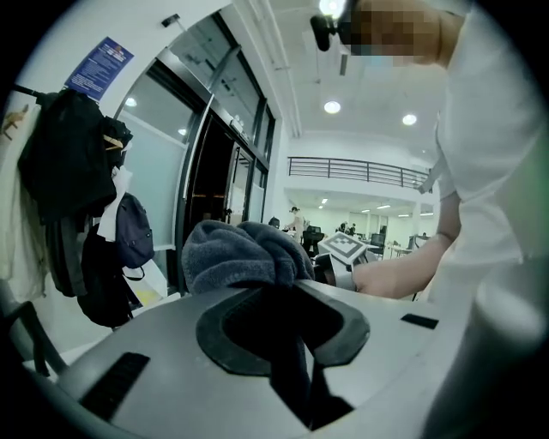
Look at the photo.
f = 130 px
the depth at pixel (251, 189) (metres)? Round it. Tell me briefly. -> The distance between the lens and pixel (251, 189) is 2.91 metres.
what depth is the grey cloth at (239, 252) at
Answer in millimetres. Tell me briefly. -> Along the camera's viewing axis, the grey cloth at (239, 252) is 91 millimetres out.
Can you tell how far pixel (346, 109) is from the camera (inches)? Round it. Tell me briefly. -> Pixel (346, 109) appears at a camera distance of 128 inches.
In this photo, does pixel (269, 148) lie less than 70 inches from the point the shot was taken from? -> No
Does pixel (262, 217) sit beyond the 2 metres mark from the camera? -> Yes
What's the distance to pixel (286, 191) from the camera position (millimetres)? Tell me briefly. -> Measured from the camera, pixel (286, 191) is 4898 millimetres away.
